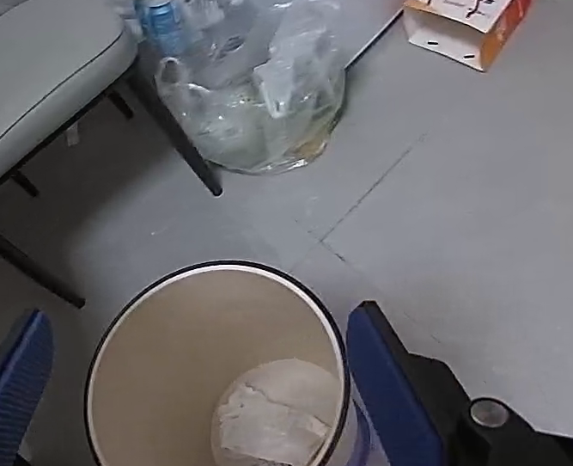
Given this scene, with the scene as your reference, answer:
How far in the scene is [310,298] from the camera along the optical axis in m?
0.446

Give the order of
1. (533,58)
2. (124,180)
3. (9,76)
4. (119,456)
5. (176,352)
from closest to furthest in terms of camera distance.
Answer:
(119,456) < (176,352) < (9,76) < (533,58) < (124,180)

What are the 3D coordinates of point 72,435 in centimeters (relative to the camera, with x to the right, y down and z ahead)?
(-38.3, 39.1, 88.2)

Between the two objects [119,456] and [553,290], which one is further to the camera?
[553,290]

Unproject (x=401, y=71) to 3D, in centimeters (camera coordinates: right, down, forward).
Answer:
(25.4, -33.6, 107.7)

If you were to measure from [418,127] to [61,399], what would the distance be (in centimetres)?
87.2

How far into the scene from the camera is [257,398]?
2.108ft

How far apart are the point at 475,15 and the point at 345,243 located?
529 millimetres

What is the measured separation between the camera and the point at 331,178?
1.002 meters

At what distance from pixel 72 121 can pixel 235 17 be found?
0.466 metres

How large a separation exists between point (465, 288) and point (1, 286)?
38.92 inches

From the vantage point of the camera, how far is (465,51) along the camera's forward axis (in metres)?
1.025

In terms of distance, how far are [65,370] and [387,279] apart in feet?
2.071

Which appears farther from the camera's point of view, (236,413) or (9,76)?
(9,76)

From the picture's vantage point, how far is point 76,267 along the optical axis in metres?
1.061

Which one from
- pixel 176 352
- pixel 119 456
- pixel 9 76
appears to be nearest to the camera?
pixel 119 456

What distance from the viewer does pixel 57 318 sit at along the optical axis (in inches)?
39.89

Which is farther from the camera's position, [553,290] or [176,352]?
[553,290]

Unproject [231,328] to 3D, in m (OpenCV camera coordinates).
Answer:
(-0.059, 0.106, 0.578)

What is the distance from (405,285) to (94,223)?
26.34 inches

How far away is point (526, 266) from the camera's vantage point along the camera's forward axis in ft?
2.688

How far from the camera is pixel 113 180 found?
45.09 inches

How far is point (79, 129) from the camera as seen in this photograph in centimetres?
125.4
